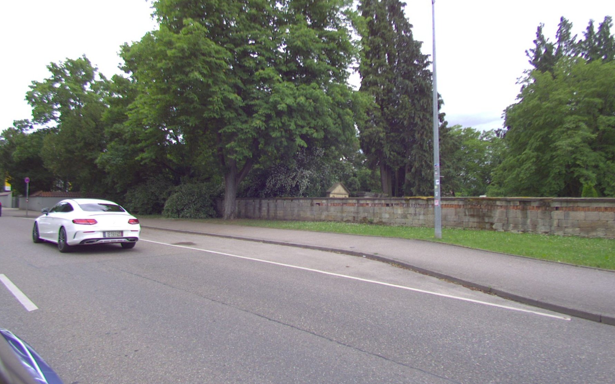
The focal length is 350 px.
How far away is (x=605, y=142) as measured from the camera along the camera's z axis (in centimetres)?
3130

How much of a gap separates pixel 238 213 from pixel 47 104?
2695 centimetres

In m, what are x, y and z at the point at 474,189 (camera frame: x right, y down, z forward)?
(22.35, -0.33, 46.31)

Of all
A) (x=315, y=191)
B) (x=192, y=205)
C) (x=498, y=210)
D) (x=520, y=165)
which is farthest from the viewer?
(x=520, y=165)

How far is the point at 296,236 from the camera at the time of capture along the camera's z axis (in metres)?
13.5

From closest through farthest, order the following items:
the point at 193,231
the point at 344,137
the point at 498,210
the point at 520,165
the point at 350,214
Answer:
the point at 498,210 → the point at 193,231 → the point at 350,214 → the point at 344,137 → the point at 520,165

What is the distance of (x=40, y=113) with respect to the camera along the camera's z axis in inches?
1240

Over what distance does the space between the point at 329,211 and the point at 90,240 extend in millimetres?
11877

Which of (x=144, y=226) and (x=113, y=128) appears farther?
(x=113, y=128)

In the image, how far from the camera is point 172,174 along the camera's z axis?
29.5 m

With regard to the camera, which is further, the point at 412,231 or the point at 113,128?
the point at 113,128

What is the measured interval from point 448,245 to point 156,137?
18003mm

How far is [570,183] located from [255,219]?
103 ft

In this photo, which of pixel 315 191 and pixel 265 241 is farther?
pixel 315 191

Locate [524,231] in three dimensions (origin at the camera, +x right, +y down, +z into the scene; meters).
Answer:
(7.97, 1.42, 12.75)

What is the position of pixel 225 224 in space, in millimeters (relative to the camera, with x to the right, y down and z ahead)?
(-4727, 1790, 19761)

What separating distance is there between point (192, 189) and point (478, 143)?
49.0 metres

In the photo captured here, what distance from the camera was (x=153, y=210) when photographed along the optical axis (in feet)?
93.0

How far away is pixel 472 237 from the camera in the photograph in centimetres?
1208

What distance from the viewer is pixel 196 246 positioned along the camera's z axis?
11623 mm

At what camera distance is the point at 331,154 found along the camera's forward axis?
24.7m

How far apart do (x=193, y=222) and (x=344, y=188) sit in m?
9.62

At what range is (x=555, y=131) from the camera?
1079 inches
